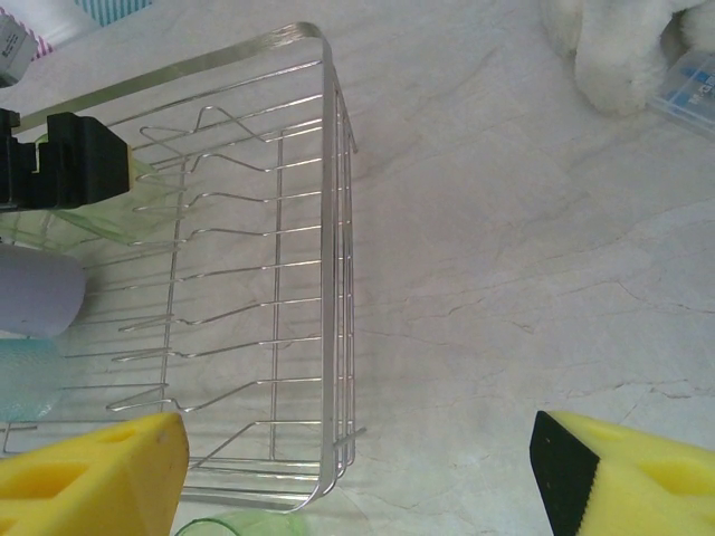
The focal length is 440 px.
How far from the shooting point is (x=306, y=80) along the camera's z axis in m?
0.433

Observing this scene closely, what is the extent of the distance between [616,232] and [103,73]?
613 mm

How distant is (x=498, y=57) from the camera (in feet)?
1.191

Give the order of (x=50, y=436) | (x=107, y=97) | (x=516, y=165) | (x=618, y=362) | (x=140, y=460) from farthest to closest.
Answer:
(x=50, y=436) > (x=107, y=97) > (x=516, y=165) > (x=618, y=362) > (x=140, y=460)

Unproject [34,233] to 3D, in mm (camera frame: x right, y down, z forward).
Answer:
(-342, -38, 467)

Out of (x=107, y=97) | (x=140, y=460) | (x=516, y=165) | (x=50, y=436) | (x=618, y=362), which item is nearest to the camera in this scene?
(x=140, y=460)

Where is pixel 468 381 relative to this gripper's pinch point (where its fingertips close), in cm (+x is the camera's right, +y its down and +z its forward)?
(8.0, 4.3, 21.3)

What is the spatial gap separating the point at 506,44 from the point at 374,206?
0.174 m

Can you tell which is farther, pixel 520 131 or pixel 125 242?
pixel 125 242

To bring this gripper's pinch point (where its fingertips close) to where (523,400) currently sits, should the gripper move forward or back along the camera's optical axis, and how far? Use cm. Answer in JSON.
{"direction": "forward", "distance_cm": 19.8}

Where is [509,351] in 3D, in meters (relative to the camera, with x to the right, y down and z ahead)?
(0.109, 0.056, 0.301)

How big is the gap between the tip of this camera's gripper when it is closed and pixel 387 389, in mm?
240

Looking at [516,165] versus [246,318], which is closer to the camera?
[516,165]

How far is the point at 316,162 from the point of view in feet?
1.316

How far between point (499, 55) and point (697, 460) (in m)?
0.368

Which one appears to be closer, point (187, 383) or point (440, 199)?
point (440, 199)

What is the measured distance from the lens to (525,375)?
0.294 m

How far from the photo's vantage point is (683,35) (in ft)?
0.969

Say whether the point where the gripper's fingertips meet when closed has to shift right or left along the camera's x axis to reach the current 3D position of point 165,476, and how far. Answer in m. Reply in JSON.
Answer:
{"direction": "left", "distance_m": 0.038}

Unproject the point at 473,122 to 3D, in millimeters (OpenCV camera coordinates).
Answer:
(98, -120, 356)

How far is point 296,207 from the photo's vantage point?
15.64 inches

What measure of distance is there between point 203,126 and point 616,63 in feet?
1.238

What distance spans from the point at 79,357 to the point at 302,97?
347mm

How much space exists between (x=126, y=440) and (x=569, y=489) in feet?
0.260

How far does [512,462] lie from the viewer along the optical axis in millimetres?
283

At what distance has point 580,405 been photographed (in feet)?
0.912

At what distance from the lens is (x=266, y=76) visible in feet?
1.475
